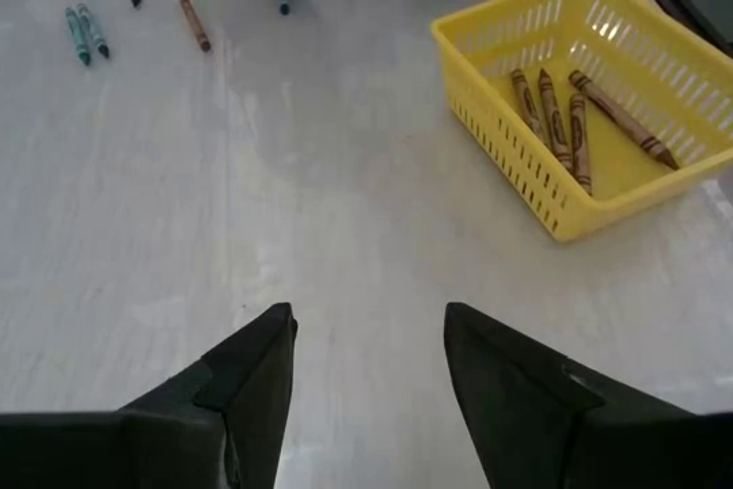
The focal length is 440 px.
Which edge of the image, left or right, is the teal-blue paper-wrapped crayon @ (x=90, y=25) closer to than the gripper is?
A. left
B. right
A. left

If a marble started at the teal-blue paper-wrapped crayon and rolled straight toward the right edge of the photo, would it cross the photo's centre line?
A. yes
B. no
A. yes

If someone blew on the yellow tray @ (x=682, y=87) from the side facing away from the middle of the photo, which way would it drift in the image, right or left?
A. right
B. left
B. left

